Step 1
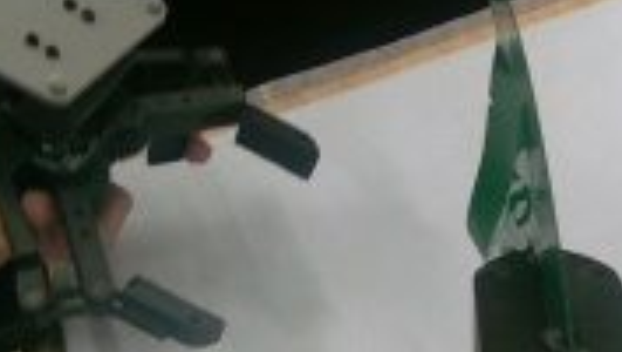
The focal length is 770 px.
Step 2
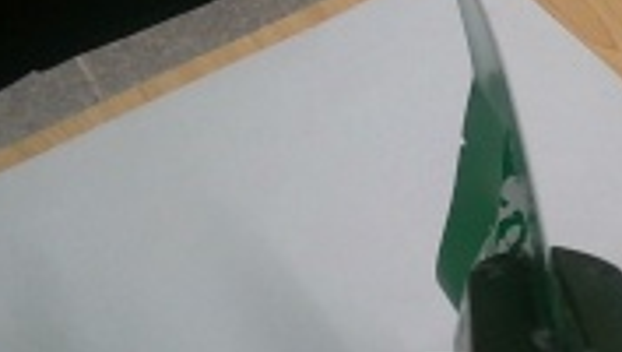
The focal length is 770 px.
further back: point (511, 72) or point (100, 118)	point (100, 118)
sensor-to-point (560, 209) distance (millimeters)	346
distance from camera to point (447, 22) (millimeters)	443
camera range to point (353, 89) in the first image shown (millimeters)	524
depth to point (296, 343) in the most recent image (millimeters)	338
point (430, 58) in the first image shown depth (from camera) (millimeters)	537
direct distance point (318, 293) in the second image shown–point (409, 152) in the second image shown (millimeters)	89
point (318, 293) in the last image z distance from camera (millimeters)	351
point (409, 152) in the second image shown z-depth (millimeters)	390
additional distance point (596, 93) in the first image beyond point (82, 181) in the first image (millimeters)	127
